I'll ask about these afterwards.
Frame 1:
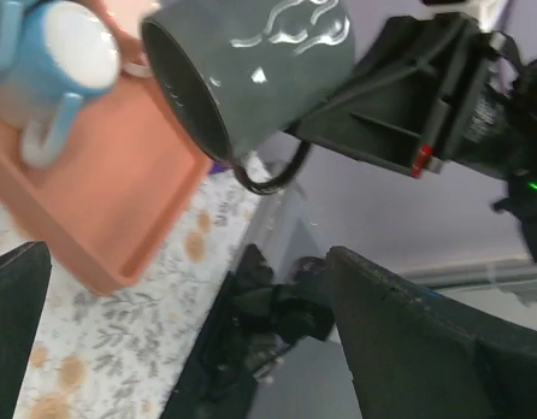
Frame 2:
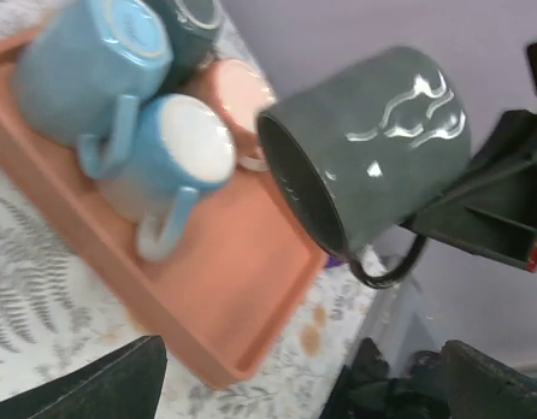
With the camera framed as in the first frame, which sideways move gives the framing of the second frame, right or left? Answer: left
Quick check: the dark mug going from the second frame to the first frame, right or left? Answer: left
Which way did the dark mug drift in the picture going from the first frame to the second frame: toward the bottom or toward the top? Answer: toward the bottom
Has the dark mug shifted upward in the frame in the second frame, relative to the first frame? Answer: no
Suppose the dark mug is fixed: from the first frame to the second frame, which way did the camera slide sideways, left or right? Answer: left
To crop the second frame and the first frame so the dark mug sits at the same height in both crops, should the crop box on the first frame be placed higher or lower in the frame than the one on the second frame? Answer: higher
